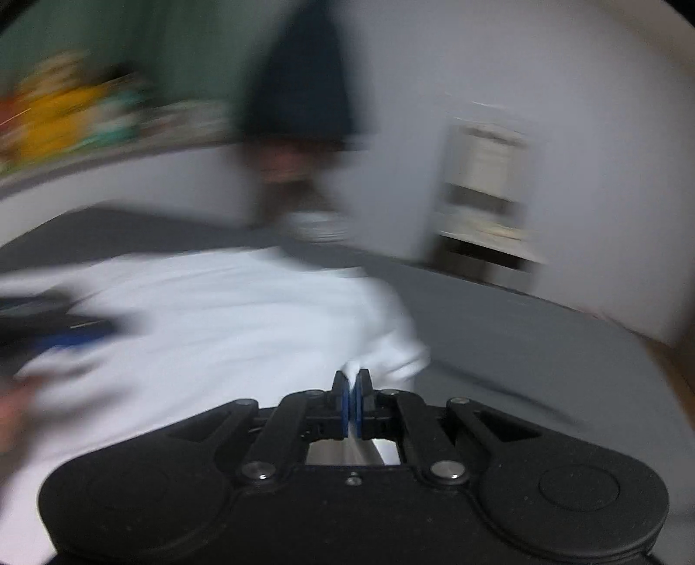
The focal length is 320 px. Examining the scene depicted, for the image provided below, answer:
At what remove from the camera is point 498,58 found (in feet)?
3.780

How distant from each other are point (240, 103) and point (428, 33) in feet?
3.120

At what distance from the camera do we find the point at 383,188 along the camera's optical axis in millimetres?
1618

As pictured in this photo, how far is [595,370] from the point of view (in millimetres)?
322

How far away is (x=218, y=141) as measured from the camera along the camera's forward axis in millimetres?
1155

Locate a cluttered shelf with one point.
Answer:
(65, 117)

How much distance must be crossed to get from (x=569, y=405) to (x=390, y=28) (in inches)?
65.73

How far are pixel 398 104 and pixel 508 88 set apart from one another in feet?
1.876

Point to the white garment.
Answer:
[216, 313]

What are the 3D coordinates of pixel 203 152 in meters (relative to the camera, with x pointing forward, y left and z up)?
(1.088, 0.595, 0.585)

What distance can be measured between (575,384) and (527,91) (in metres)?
1.580

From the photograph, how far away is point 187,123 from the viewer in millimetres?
934

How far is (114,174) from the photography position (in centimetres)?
69.1

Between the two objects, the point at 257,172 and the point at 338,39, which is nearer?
the point at 338,39

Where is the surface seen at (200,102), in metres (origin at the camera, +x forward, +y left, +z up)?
(1.028, 0.623, 0.801)

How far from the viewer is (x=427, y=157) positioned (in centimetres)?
149.2

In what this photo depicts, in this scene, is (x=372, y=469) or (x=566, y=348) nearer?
(x=372, y=469)

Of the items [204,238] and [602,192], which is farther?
[602,192]

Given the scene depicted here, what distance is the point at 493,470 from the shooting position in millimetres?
54
